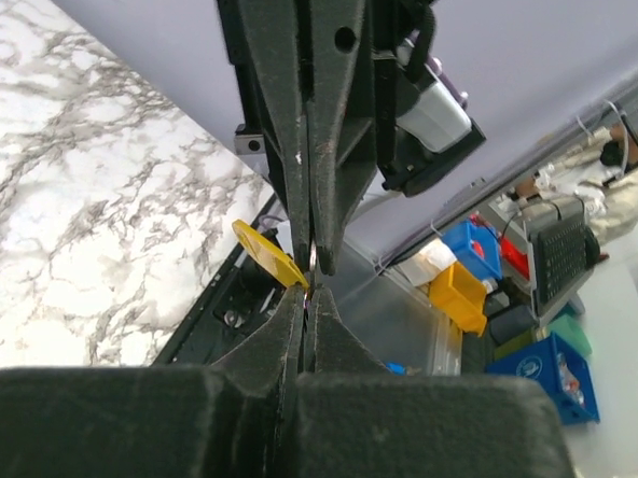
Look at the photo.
Q: what is distance of point 384,264 to the camera
A: 1.010 metres
Q: Find the depth of point 451,101.
A: 0.416 metres
Q: Point 413,250 closer than point 419,144?
A: no
Q: Guess how far point 127,127 is from the lens.
A: 0.781 metres
Q: point 167,357 further from lens than point 18,326
A: yes
